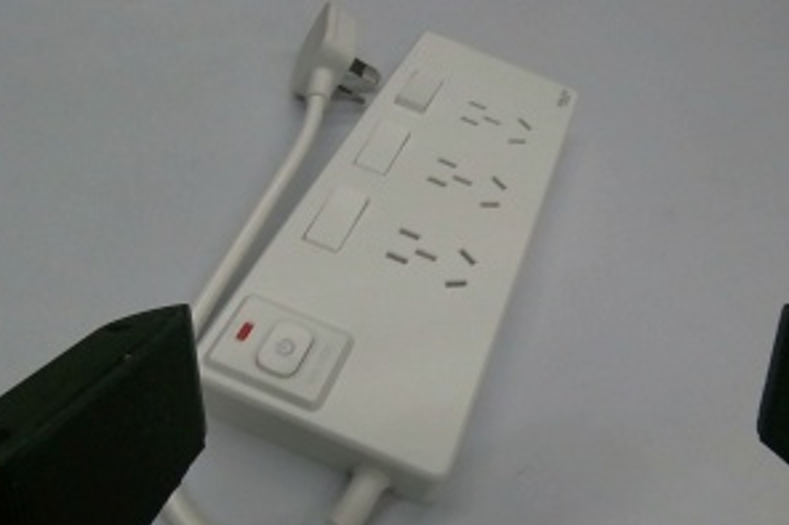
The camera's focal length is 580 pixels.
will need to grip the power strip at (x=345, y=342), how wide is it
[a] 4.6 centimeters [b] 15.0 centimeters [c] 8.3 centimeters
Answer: [c] 8.3 centimeters
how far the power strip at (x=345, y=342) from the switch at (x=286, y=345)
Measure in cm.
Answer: 1.8 centimeters
